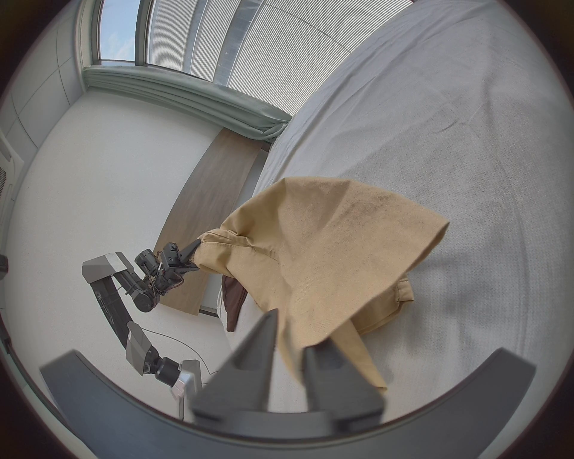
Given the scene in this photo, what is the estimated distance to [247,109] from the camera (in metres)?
1.000

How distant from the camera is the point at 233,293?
1.782 ft

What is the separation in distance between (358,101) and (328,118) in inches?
5.20

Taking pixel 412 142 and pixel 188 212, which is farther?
pixel 188 212

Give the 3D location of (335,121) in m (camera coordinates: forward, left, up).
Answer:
(0.356, -0.132, 0.295)

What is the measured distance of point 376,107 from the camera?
0.221m

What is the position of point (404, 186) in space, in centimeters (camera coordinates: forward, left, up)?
(14.6, -13.4, 5.0)

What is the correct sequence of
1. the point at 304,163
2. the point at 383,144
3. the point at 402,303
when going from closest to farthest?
the point at 402,303
the point at 383,144
the point at 304,163

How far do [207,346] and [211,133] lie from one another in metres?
1.641

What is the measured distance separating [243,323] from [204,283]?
22.59 inches

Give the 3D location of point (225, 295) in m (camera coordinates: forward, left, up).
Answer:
(0.592, 0.256, -0.276)

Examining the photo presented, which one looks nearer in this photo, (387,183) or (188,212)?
(387,183)

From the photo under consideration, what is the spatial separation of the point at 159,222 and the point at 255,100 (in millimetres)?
1139

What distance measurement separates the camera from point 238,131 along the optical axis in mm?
1143

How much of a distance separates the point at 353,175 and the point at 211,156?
1191 millimetres

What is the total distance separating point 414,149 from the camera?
140mm

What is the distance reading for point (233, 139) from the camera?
1173mm

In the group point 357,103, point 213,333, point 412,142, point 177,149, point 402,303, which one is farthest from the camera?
point 177,149

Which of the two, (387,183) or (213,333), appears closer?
(387,183)

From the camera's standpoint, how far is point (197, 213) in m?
0.937

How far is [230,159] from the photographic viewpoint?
1.131 m

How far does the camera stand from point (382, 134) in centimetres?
19.4

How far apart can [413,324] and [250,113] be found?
1.436 metres
